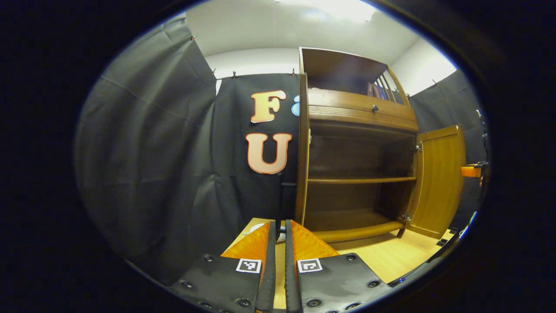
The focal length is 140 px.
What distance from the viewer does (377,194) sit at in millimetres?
753

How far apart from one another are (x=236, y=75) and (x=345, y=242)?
5.482 ft

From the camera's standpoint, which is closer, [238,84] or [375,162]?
[375,162]

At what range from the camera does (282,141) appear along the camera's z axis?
3.314ft

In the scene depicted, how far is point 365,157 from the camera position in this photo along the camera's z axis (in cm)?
77.3

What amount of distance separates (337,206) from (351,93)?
29.62 inches

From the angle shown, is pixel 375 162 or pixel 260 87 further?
pixel 260 87

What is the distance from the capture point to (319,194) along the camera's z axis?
0.827m

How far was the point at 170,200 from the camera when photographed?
0.541m

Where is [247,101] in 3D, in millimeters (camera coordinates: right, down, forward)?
(-243, -536, 1045)

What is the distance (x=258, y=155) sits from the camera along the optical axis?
3.357 ft

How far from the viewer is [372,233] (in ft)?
1.476

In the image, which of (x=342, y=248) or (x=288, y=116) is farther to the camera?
(x=288, y=116)

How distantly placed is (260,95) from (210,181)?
86.6 cm

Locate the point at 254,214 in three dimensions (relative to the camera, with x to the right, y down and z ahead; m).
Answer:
(-0.184, 0.513, 1.049)

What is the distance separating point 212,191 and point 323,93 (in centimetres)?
94.9

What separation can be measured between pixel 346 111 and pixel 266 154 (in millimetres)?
685

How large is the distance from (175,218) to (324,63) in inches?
55.54

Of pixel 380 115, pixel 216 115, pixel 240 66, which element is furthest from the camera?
pixel 240 66

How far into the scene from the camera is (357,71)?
2.182 ft

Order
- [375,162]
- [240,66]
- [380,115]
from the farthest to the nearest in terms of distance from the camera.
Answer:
[240,66] → [375,162] → [380,115]

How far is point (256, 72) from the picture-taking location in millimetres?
1146

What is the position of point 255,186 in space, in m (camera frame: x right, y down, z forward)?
(-0.169, 0.237, 1.035)
